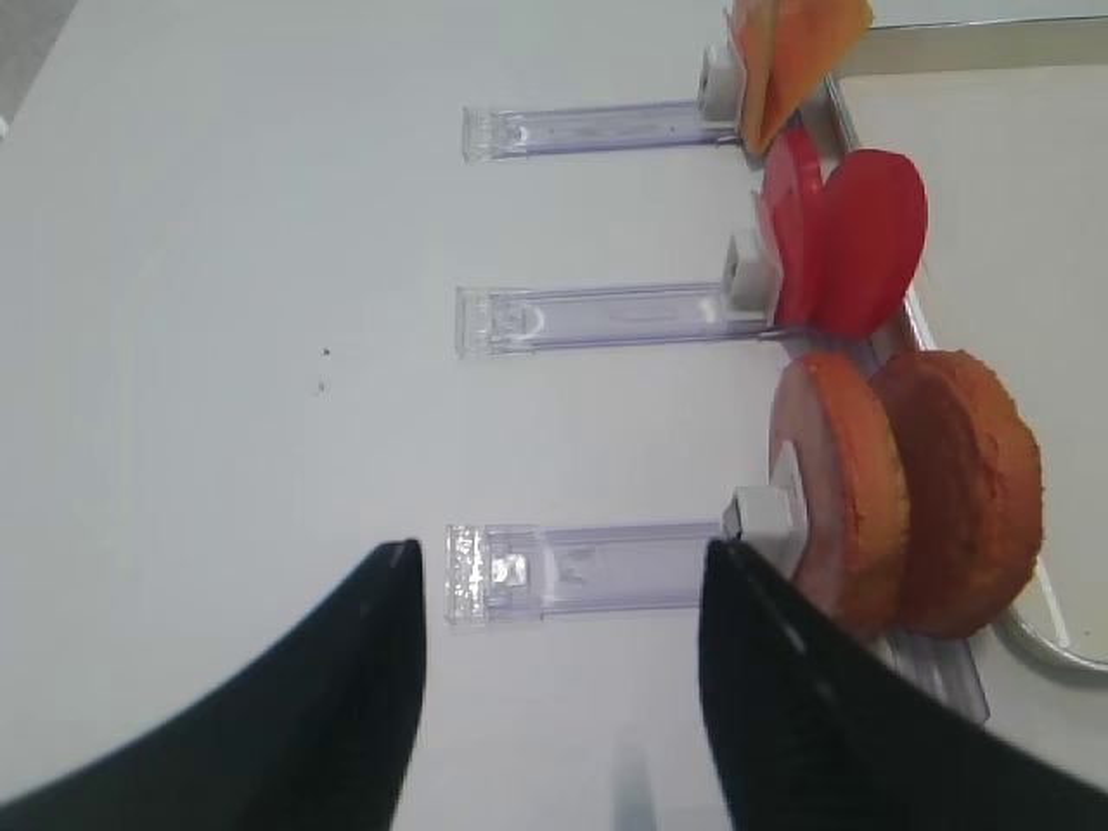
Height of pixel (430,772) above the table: 0.0 cm
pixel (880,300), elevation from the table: 5.2 cm
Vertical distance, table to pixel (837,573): 7.0 cm
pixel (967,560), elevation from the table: 7.5 cm
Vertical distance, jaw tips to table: 19.6 cm
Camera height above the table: 31.0 cm
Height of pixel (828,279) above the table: 3.9 cm
